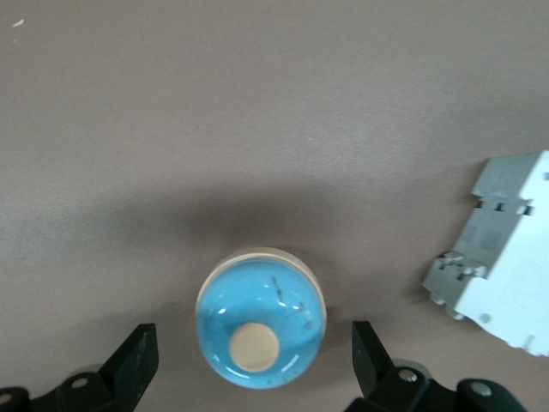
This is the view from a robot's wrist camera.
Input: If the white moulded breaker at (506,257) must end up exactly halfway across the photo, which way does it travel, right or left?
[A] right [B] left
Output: B
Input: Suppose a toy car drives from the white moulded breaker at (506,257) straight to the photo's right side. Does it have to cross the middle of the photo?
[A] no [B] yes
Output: A
